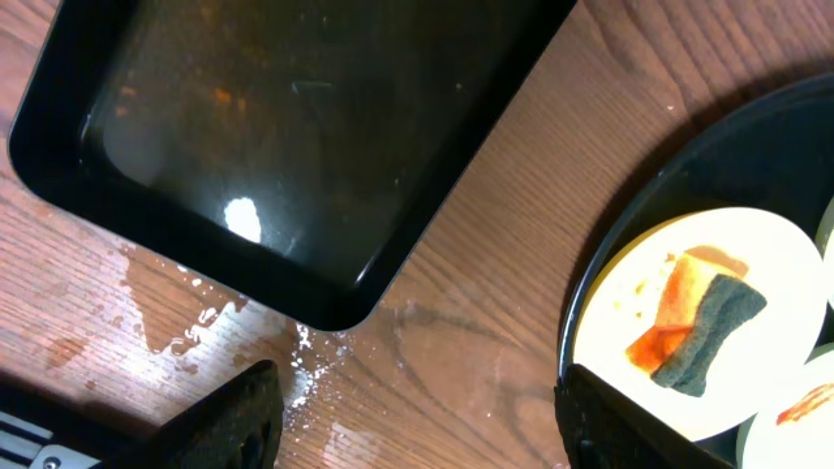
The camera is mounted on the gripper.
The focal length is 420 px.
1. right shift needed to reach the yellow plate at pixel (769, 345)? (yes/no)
Yes
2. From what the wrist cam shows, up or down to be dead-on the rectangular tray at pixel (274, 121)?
up
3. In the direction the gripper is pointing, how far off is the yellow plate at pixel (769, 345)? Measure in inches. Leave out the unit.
6.8
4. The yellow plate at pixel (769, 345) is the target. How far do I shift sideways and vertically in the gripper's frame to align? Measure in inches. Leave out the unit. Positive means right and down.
[10.3, 5.5]
